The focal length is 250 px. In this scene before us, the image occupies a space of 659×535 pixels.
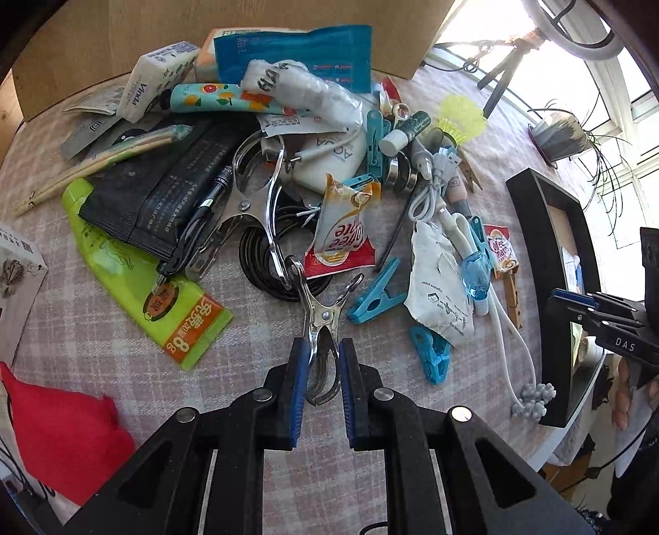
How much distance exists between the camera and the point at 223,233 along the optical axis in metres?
0.141

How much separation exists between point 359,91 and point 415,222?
123 mm

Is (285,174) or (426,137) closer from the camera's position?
(285,174)

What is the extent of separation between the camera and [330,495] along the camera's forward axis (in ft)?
0.436

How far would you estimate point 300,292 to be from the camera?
0.137 metres

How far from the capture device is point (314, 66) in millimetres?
148

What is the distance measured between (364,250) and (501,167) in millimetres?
289

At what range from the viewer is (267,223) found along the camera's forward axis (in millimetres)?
127

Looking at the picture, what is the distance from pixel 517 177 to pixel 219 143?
1.137ft

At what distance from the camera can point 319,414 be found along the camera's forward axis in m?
0.145

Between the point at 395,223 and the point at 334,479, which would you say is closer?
the point at 334,479

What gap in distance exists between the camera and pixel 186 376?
0.127 meters

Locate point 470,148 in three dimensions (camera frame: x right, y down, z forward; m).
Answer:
(0.187, -0.167, 0.254)

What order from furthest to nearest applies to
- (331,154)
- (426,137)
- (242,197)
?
(426,137)
(331,154)
(242,197)

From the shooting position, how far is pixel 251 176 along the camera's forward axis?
0.156m

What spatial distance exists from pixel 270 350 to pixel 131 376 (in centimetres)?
9.4

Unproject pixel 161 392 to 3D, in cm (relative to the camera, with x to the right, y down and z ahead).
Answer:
(-10.0, 6.9, 11.9)

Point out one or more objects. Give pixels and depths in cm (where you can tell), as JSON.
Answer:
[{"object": "metal clip", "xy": [319, 317], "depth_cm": 13.8}, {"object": "cluttered checked tablecloth", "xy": [103, 329]}]
